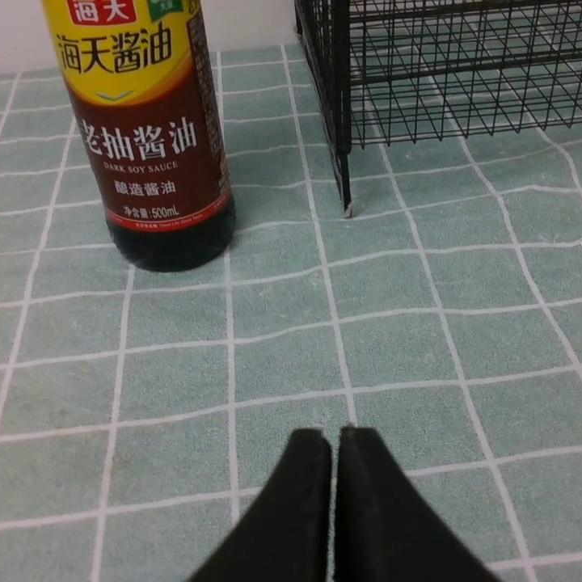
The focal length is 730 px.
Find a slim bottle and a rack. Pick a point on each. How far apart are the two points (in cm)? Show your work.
Slim bottle: at (129, 43), depth ≈ 27.2 cm
Rack: at (434, 69), depth ≈ 49.3 cm
Difference in the image plane ≈ 16.0 cm
Depth difference = 49.3 - 27.2 = 22.1 cm
Distance = sqrt(difference in the image plane^2 + depth difference^2) = sqrt(16.0^2 + 22.1^2) = 27.3 cm
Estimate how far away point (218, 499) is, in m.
0.25
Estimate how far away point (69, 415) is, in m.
0.29
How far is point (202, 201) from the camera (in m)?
0.33
